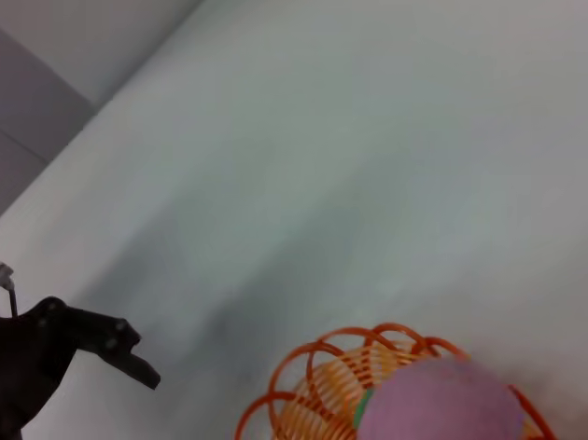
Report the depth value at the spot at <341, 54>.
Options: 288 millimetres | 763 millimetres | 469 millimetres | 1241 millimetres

469 millimetres

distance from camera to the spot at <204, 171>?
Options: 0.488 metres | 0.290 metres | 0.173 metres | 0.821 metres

0.488 metres

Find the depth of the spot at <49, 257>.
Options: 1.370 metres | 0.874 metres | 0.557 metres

0.557 metres

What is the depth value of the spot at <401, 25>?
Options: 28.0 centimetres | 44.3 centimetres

44.3 centimetres

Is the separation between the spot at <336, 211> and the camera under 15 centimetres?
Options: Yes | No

No

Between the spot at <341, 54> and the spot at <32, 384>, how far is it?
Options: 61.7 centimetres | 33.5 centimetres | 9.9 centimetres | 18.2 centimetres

33.5 centimetres

